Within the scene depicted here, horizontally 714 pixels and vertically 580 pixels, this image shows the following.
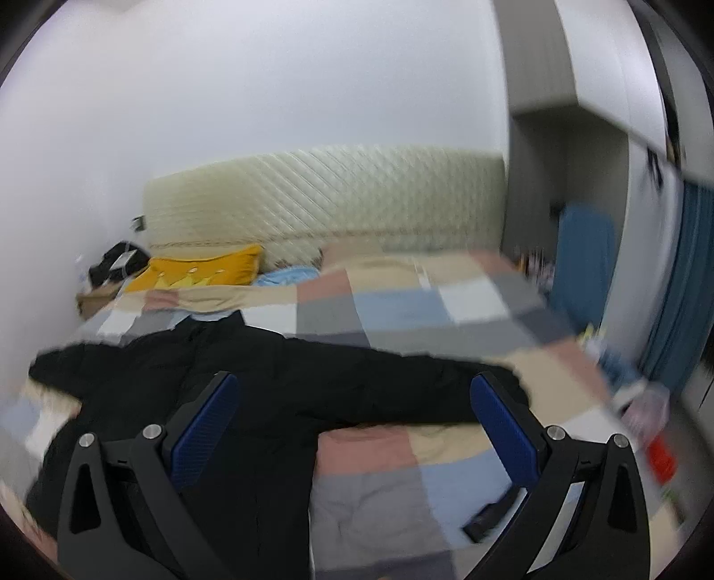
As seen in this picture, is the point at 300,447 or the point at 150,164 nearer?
the point at 300,447

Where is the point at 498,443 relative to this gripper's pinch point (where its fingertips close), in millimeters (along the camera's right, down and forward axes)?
(53, 20, -47)

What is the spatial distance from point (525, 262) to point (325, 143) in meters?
1.120

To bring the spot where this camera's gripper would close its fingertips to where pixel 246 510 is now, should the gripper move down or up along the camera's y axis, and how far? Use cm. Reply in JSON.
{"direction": "down", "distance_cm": 25.9}

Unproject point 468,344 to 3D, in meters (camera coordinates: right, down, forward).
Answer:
(0.301, 0.132, 0.673)

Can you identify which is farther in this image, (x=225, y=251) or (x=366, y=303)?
(x=225, y=251)

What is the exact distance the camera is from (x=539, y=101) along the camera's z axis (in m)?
0.665

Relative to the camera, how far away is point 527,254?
121.5 centimetres

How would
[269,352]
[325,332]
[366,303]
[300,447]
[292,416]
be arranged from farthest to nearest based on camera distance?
[366,303] → [325,332] → [269,352] → [292,416] → [300,447]

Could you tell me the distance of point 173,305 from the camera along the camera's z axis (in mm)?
849

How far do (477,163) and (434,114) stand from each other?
0.294 meters

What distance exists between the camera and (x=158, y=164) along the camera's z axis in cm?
106.5

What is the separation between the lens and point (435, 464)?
0.384 meters

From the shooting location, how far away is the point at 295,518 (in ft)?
0.848

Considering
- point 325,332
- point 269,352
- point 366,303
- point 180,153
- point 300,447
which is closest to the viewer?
point 300,447

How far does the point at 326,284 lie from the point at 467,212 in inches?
27.37

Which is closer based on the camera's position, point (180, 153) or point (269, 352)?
point (269, 352)

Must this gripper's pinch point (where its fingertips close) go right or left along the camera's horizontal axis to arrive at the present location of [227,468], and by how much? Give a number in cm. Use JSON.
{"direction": "left", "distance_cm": 19.6}

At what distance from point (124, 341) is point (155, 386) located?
0.387 meters

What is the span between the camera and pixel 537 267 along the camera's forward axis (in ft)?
3.926

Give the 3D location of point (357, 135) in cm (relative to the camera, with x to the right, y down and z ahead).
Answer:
(1.4, -68.8, 105.3)

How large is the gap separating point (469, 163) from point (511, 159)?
0.809 feet

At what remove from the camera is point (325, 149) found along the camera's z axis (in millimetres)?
1017

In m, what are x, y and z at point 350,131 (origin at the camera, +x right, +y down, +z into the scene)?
(-0.015, -0.705, 1.045)

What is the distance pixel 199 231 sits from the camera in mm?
1132

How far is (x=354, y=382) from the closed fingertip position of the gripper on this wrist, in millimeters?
374

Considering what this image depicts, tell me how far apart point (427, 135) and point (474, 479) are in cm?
123.9
